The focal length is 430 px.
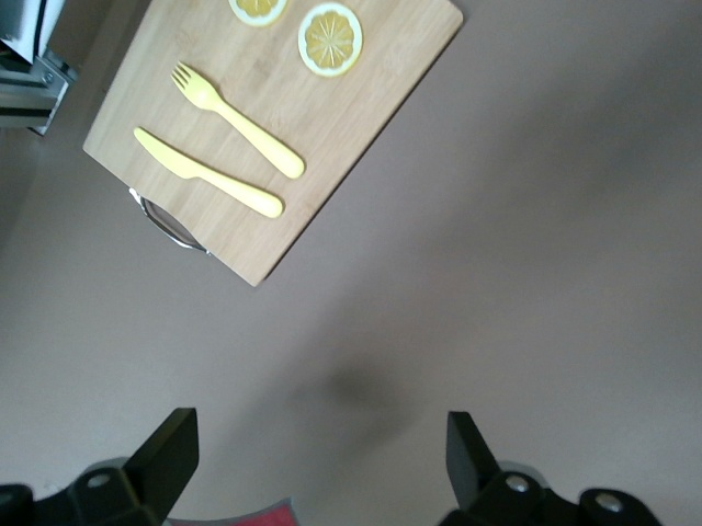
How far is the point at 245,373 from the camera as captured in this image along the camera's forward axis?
51.5 cm

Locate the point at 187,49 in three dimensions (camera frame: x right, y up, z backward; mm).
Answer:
(-158, 205, -400)

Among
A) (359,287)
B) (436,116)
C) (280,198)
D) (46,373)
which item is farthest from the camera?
(46,373)

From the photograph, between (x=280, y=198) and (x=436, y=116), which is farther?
(x=280, y=198)

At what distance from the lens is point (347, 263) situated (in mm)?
452

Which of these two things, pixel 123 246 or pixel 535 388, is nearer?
pixel 535 388

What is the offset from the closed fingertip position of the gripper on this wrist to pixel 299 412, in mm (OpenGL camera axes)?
(-55, -121, -355)

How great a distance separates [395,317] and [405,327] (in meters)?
0.01

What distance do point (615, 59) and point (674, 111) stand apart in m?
0.07

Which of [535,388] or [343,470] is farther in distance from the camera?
[343,470]

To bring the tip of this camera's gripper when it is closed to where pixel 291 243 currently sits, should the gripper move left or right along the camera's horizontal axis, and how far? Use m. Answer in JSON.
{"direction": "left", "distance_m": 0.056}

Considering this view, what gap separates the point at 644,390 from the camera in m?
0.44

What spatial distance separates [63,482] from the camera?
2.055 ft

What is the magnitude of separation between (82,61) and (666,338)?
2.160 feet

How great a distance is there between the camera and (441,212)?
420 mm

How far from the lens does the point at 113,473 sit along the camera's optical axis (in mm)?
106

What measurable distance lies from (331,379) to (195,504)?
298 millimetres

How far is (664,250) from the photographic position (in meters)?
0.40

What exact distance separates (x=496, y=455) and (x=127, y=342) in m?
0.47

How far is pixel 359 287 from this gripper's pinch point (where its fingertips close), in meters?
0.30

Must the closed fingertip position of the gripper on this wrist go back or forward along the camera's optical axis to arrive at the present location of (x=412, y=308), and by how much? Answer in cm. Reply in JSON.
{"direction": "forward", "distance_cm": 29.1}

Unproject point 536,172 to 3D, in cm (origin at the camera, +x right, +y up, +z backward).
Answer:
(17.1, 8.6, -39.4)

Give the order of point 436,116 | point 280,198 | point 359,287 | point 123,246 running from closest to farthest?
point 436,116
point 280,198
point 359,287
point 123,246

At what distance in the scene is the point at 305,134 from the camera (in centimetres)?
40.5

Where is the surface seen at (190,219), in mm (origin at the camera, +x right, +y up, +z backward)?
(-174, 48, -451)

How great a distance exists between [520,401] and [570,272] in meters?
0.16

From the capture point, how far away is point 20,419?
60.1 centimetres
